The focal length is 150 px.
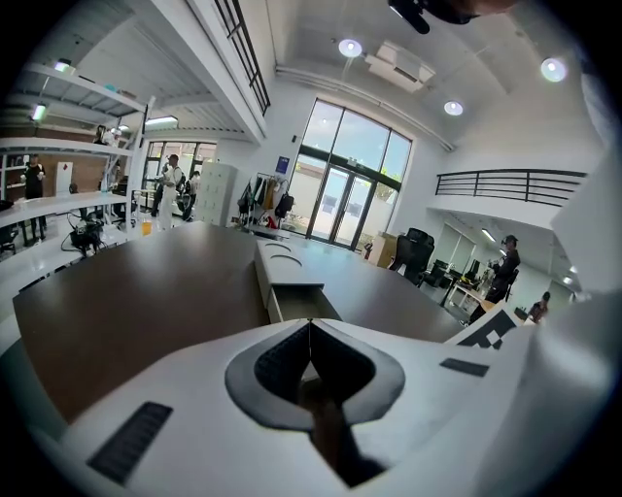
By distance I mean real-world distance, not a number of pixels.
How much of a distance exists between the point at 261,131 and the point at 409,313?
4.567 metres

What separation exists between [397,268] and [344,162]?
12.196 ft

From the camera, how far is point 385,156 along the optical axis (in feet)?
13.536

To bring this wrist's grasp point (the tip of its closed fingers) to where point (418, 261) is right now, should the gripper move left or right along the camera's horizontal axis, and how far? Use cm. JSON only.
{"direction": "right", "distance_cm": 150.7}

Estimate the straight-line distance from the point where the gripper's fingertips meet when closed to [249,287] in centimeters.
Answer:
27.3

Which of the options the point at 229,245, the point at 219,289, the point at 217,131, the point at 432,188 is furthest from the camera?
the point at 432,188

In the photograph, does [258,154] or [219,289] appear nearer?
[219,289]

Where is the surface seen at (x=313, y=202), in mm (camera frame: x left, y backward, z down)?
(-77, -4538, -1462)

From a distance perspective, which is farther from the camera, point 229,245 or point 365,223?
point 365,223

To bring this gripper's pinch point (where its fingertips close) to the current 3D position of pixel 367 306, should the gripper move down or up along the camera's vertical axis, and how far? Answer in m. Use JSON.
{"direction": "down", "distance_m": 0.113}

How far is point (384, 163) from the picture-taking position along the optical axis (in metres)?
4.199

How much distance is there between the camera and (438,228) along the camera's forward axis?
4.717 meters

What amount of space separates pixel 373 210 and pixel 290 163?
3.064 metres

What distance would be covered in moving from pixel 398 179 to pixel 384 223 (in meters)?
1.664

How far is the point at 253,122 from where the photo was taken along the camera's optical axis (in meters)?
2.555

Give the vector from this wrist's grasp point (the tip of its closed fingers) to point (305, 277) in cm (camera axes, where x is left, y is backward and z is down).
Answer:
(2.0, -20.8, 1.0)

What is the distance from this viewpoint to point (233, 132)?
3.274 meters

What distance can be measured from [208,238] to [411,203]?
5686mm

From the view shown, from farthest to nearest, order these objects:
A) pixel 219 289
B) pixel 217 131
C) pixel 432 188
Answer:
1. pixel 432 188
2. pixel 217 131
3. pixel 219 289

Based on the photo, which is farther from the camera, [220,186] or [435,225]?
[435,225]

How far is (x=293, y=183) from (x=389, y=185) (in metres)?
3.179

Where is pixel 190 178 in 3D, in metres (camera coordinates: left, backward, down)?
(3.806, -3.627, -2.233)

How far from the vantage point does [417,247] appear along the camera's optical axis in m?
1.772

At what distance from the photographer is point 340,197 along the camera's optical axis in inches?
179.49

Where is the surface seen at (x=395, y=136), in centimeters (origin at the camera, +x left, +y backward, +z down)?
(-289.2, -391.5, -386.4)

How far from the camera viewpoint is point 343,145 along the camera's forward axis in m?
4.018

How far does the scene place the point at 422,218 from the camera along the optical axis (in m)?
4.562
